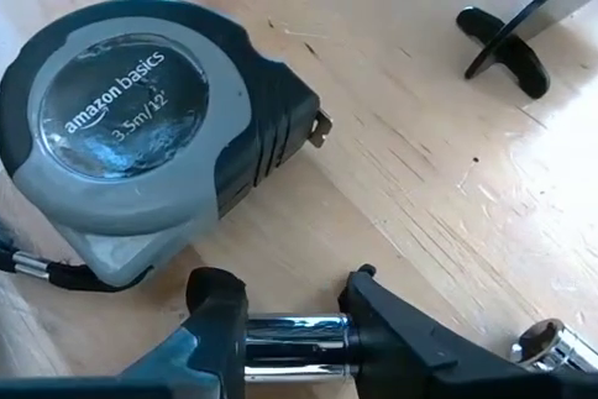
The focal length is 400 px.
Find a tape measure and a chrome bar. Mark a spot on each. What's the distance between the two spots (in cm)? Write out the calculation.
Tape measure: pixel (152, 117), depth ≈ 7.2 cm
Chrome bar: pixel (298, 346), depth ≈ 8.7 cm
Gap across the image ≈ 5.3 cm
Depth gap = 8.7 - 7.2 = 1.5 cm
Distance = √(gap across the image² + depth gap²) = √(5.3² + 1.5²) = 5.5 cm
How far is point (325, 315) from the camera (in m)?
0.09
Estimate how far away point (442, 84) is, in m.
0.11
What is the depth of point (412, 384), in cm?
6.4
